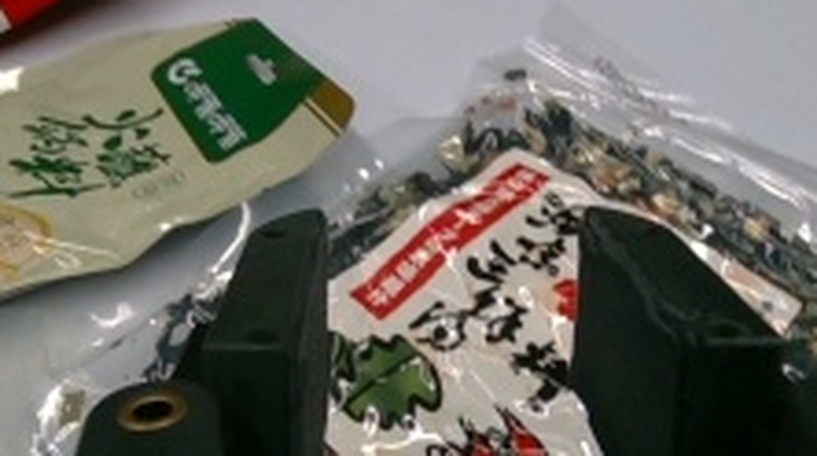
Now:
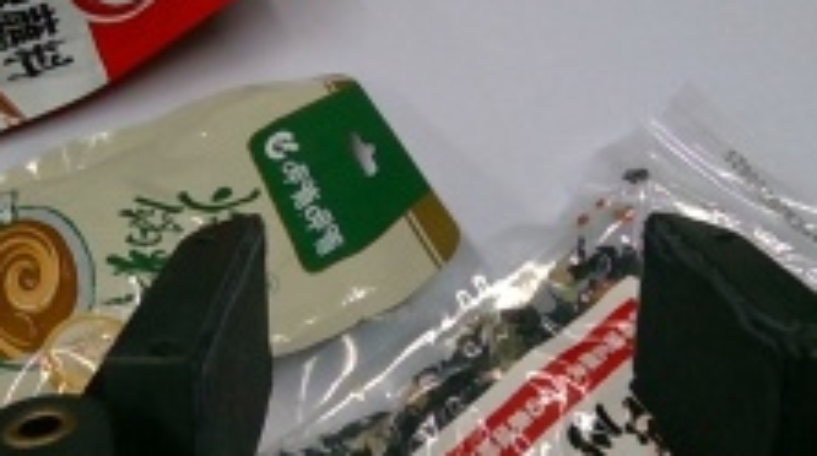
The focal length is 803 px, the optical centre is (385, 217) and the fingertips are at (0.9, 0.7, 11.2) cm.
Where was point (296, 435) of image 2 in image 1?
[205, 287]
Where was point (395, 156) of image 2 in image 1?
[292, 66]
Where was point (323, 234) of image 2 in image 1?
[225, 133]
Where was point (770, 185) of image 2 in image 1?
[633, 82]
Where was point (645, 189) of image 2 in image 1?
[523, 85]
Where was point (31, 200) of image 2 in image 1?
out of view
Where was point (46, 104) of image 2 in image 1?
out of view
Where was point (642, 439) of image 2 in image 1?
[535, 267]
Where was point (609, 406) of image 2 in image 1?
[503, 242]
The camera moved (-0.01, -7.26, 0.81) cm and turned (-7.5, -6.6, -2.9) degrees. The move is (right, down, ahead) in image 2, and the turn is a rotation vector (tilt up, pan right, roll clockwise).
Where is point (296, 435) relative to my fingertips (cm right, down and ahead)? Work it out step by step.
In image 1: (205, 287)
Lens distortion: small
Without the rotation = (205, 287) rotated by (7.5, 6.6, 2.9) degrees = (300, 175)
Shift in y = 175 - 435 = -260 px
Pixels from centre = 175 - 217 = -42 px
Depth = (focal length * move down - pixels from centre * move ahead) / shift = (803 * (-7.26) - (-42) * 0.81) / (-260) = (-5829.78 - (-34.02)) / (-260) = -5795.76 / (-260) = 22.3 cm
Right of the camera = (x - centre x) * depth / focal length = (296 - 385) * 22.3 / 803 = -2.5 cm
Down from the camera = (y - centre y) * depth / focal length = (435 - 217) * 22.3 / 803 = 6.1 cm
From the fingertips = (right, down, depth) - fingertips = (-2.5, 6.1, 22.3) - (0.9, 0.7, 11.2) = (-3.4, 5.4, 11.1) cm
Between the fingers? no
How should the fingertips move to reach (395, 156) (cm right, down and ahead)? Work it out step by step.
In image 1: (292, 66)
Lens distortion: small
Without the rotation = (292, 66) rotated by (7.5, 6.6, 2.9) degrees = (394, -47)
Shift in y = -47 - 156 = -203 px
Pixels from centre = -47 - 217 = -264 px
Depth = (focal length * move down - pixels from centre * move ahead) / shift = (803 * (-7.26) - (-264) * 0.81) / (-203) = (-5829.78 - (-213.84)) / (-203) = -5615.94 / (-203) = 27.7 cm
Right of the camera = (x - centre x) * depth / focal length = (395 - 385) * 27.7 / 803 = 0.3 cm
Down from the camera = (y - centre y) * depth / focal length = (156 - 217) * 27.7 / 803 = -2.1 cm
From the fingertips = (right, down, depth) - fingertips = (0.3, -2.1, 27.7) - (0.9, 0.7, 11.2) = (-0.6, -2.8, 16.5) cm
Between the fingers? no
